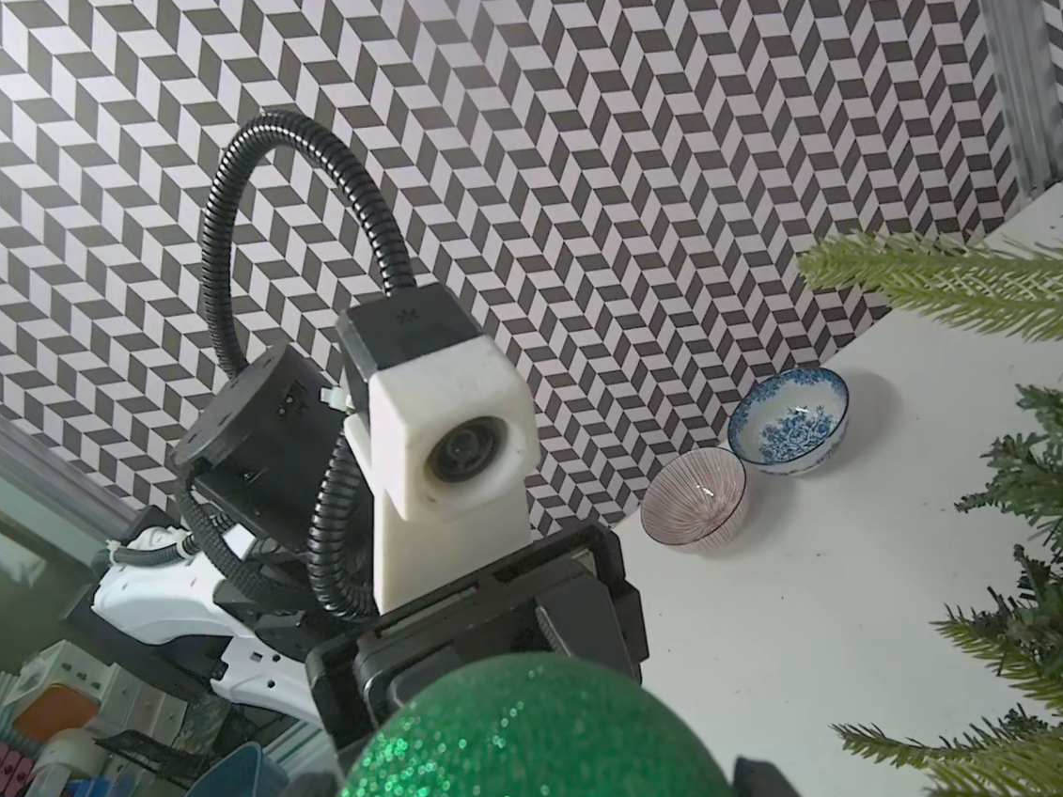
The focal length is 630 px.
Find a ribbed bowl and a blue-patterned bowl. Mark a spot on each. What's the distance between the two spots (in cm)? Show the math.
Ribbed bowl: at (697, 497), depth ≈ 68.0 cm
Blue-patterned bowl: at (785, 430), depth ≈ 67.2 cm
Difference across the image ≈ 11.2 cm
Depth difference = 68.0 − 67.2 = 0.8 cm
Total distance = √(difference across the image² + depth difference²) = √(11.2² + 0.8²) = 11.2 cm
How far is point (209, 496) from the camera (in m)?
0.228
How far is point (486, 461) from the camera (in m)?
0.148
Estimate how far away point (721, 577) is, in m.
0.609
